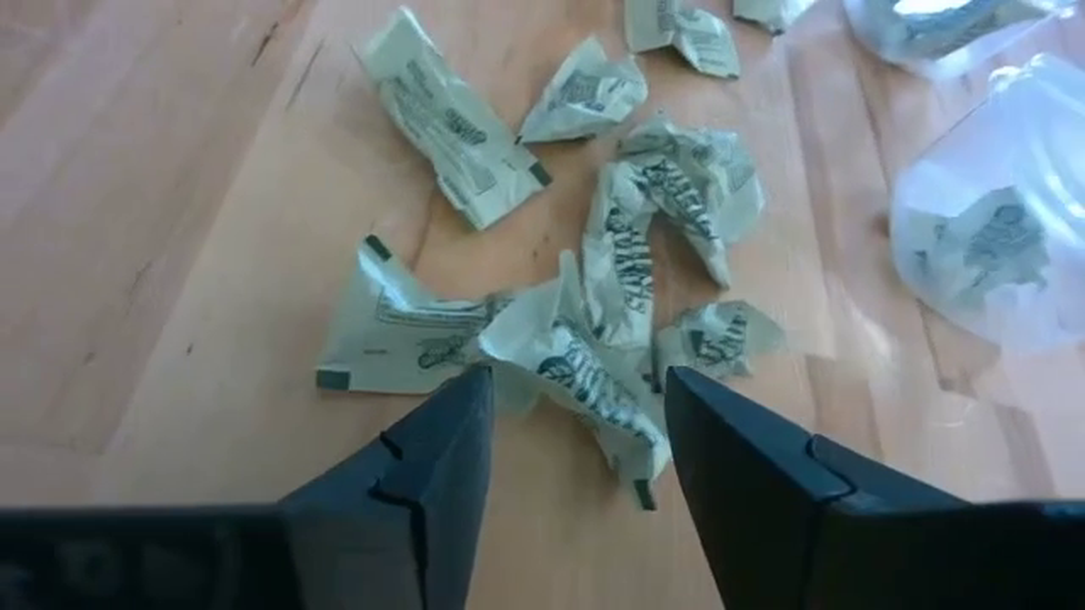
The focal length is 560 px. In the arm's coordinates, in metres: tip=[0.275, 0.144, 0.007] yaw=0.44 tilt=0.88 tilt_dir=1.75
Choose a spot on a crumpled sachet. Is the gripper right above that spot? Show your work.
Crumpled sachet: pixel (568, 354)
Spot straight below the gripper: (574, 412)
Error right in the picture: about -0.002 m
Error up in the picture: about 0.012 m
Picture right, in the arm's axes = (cos(yaw), sin(yaw)) = (cos(0.44), sin(0.44)) = (0.905, 0.426)
Picture up, in the arm's axes = (-sin(yaw), cos(yaw)) = (-0.426, 0.905)
Move = error right * picture right + error up * picture up = -0.002 * (0.905, 0.426) + 0.012 * (-0.426, 0.905) = (-0.007, 0.010) m
Goal = tip + move = (0.275, 0.144) + (-0.007, 0.010) = (0.268, 0.154) m
Distance to move = sqrt((-0.007)^2 + 0.010^2) = 0.012 m
Lined up (within 0.02 m)? 0.012 < 0.02, so yes
